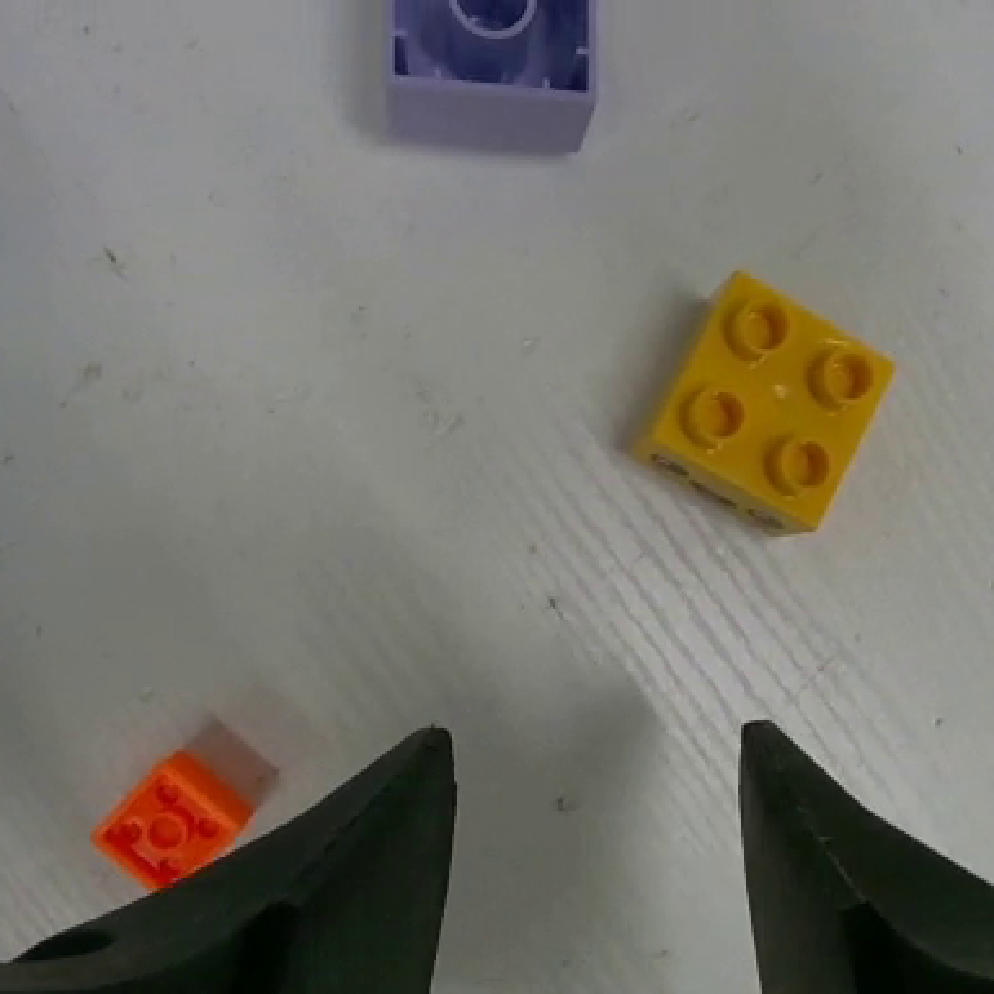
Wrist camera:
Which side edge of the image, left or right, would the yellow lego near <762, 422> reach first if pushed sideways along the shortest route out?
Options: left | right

right

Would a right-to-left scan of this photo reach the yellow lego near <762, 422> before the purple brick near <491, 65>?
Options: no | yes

yes

